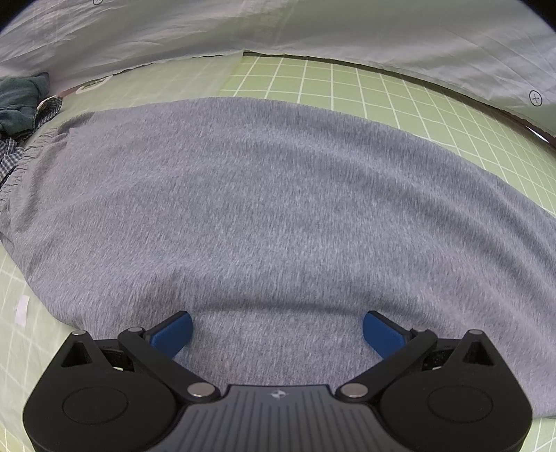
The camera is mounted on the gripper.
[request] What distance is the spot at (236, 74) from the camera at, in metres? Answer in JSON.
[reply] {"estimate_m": 0.294}
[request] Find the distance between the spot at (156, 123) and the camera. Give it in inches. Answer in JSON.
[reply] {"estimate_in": 8.5}
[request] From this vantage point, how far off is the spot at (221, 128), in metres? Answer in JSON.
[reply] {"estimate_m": 0.199}
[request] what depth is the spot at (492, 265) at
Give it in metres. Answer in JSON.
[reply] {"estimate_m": 0.158}
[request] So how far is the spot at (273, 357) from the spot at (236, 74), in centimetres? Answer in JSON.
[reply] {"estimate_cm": 34.8}
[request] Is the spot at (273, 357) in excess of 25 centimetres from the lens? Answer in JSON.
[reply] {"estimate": false}
